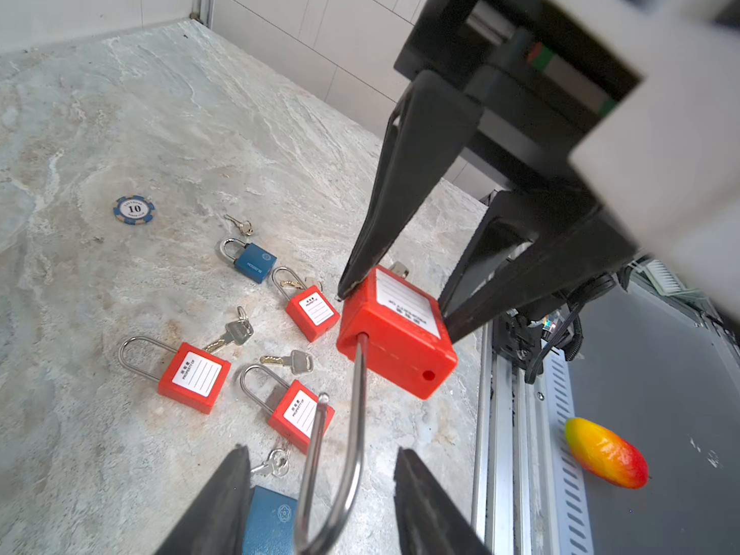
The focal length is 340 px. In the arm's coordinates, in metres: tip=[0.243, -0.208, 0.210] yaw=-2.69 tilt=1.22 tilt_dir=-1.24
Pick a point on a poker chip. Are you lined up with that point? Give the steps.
Poker chip: at (134, 207)
Going straight down, the gripper lands at: (318, 466)
Offset right in the picture ≈ -0.149 m
Offset up in the picture ≈ 0.276 m
Picture right, in the arm's axes = (cos(yaw), sin(yaw)) = (cos(-2.69), sin(-2.69)) = (-0.900, -0.436)
Picture up, in the arm's axes = (-sin(yaw), cos(yaw)) = (0.436, -0.900)
Move = offset right × picture right + offset up × picture up = -0.149 × (-0.900, -0.436) + 0.276 × (0.436, -0.900) = (0.254, -0.183) m
Target = tip + move = (0.243, -0.208) + (0.254, -0.183) = (0.497, -0.391) m
Distance to move = √(0.254² + (-0.183)²) = 0.313 m
Lined up (within 0.02 m)? 0.313 ≥ 0.02, so no
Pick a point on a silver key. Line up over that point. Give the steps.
Silver key: at (300, 359)
Going straight down, the gripper lands at: (318, 466)
Offset right in the picture ≈ 0.048 m (measured in the arm's xy plane; from this camera angle, the point appears left of the landing spot)
Offset up in the picture ≈ 0.140 m
Picture right, in the arm's axes = (cos(yaw), sin(yaw)) = (cos(-2.69), sin(-2.69)) = (-0.900, -0.436)
Picture up, in the arm's axes = (-sin(yaw), cos(yaw)) = (0.436, -0.900)
Move = offset right × picture right + offset up × picture up = 0.048 × (-0.900, -0.436) + 0.140 × (0.436, -0.900) = (0.018, -0.147) m
Target = tip + move = (0.243, -0.208) + (0.018, -0.147) = (0.261, -0.355) m
Distance to move = √(0.018² + (-0.147)²) = 0.148 m
Lined up before moving (within 0.02 m)? 0.148 ≥ 0.02, so no
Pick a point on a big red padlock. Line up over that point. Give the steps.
Big red padlock: at (310, 309)
Going straight down, the gripper lands at: (318, 466)
Offset right in the picture ≈ 0.052 m (measured in the arm's xy plane; from this camera angle, the point appears left of the landing spot)
Offset up in the picture ≈ 0.186 m
Picture right, in the arm's axes = (cos(yaw), sin(yaw)) = (cos(-2.69), sin(-2.69)) = (-0.900, -0.436)
Picture up, in the arm's axes = (-sin(yaw), cos(yaw)) = (0.436, -0.900)
Move = offset right × picture right + offset up × picture up = 0.052 × (-0.900, -0.436) + 0.186 × (0.436, -0.900) = (0.034, -0.190) m
Target = tip + move = (0.243, -0.208) + (0.034, -0.190) = (0.277, -0.398) m
Distance to move = √(0.034² + (-0.190)²) = 0.193 m
Lined up before moving (within 0.02 m)? 0.193 ≥ 0.02, so no
